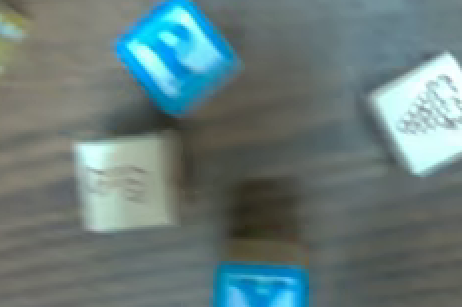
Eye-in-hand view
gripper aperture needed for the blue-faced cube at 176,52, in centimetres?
approx. 3.1 centimetres
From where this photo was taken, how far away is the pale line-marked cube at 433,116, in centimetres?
approx. 20.6 centimetres
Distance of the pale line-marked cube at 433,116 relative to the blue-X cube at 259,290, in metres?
approx. 0.079 metres
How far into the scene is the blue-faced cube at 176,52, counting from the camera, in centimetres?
approx. 21.1 centimetres
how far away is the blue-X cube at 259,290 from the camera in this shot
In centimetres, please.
approx. 21.0 centimetres
